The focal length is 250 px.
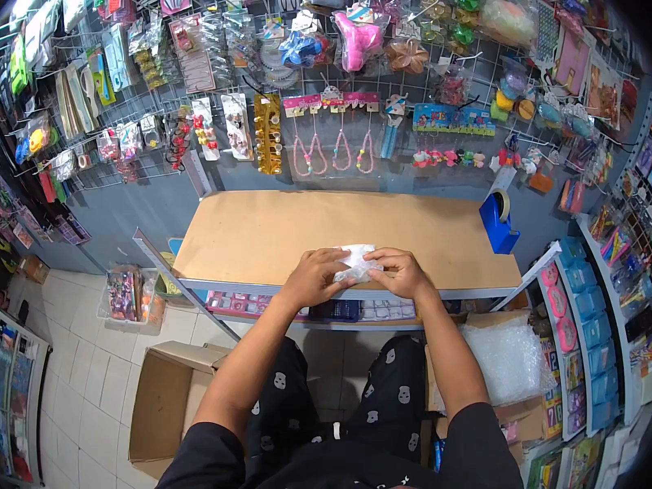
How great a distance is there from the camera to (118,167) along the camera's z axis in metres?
0.60

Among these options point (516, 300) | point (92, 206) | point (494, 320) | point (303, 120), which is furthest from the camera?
point (516, 300)

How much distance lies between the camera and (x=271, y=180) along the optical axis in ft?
2.29

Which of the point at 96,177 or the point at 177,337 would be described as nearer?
the point at 96,177

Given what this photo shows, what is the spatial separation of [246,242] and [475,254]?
56.0 centimetres

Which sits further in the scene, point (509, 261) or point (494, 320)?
point (494, 320)

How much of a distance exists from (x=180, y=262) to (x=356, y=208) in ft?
1.52

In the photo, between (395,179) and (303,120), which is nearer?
(303,120)

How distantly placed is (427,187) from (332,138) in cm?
32.1

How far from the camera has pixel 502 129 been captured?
1.620ft

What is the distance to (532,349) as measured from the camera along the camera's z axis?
1.761ft

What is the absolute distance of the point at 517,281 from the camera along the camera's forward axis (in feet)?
1.65

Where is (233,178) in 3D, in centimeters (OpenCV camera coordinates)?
(-28.1, -20.2, 71.3)

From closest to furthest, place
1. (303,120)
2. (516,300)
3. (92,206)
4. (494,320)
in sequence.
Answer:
1. (303,120)
2. (494,320)
3. (92,206)
4. (516,300)

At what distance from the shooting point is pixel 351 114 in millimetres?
528

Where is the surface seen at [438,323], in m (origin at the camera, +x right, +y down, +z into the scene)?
(0.211, 0.145, 0.416)

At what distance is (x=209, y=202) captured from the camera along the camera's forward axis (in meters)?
0.65

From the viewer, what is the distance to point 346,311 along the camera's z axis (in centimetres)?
67.9

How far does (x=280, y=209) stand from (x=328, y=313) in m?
0.31

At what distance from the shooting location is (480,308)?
66.8 centimetres

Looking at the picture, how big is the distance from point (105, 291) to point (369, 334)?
1.59 m

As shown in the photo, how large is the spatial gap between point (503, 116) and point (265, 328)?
2.334 ft

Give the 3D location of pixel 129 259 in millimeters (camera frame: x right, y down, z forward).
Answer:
(-1143, 81, 1140)
